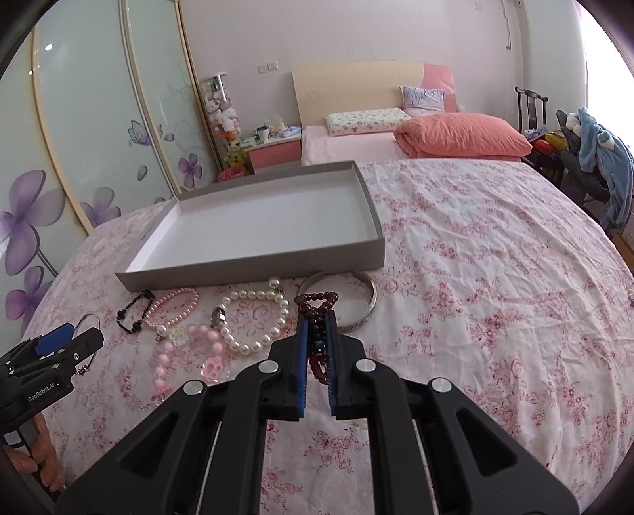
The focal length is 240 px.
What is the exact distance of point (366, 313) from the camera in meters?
0.185

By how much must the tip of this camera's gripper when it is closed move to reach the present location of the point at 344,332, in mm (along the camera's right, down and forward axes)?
(21, 22, 52)

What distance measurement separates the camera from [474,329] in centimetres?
15.8

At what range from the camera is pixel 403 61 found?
1.546 meters

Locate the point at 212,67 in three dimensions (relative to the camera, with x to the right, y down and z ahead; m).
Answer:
(-0.948, -1.721, 1.567)

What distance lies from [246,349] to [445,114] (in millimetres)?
1418

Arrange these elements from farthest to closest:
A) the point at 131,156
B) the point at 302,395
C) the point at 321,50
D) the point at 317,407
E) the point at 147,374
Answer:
the point at 321,50, the point at 131,156, the point at 147,374, the point at 317,407, the point at 302,395

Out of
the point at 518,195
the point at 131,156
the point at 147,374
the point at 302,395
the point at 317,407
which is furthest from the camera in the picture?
the point at 131,156

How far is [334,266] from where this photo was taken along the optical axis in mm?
221

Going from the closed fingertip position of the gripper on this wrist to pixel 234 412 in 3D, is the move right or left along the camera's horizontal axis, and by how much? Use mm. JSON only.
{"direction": "left", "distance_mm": 24}

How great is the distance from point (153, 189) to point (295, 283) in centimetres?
151.5

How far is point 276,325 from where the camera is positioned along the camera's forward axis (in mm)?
191

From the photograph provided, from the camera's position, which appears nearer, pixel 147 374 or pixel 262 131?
pixel 147 374

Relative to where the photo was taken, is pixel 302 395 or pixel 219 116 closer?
pixel 302 395

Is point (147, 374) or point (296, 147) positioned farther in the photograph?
point (296, 147)

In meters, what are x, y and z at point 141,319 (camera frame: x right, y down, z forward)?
(-0.195, 0.069, 0.215)

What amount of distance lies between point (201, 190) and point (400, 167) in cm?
35.3

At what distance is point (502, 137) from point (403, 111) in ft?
3.475

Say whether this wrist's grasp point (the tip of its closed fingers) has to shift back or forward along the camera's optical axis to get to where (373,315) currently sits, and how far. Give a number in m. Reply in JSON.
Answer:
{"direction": "forward", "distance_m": 0.059}

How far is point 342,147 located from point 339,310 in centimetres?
142.9

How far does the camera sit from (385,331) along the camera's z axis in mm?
175

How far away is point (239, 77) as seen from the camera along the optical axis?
5.494ft

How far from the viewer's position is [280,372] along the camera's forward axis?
0.076 m

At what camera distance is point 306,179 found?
1.225 feet

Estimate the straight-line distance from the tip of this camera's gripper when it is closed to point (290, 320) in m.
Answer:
0.074

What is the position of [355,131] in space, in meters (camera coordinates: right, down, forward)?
(0.279, -0.909, 1.588)

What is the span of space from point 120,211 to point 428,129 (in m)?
1.608
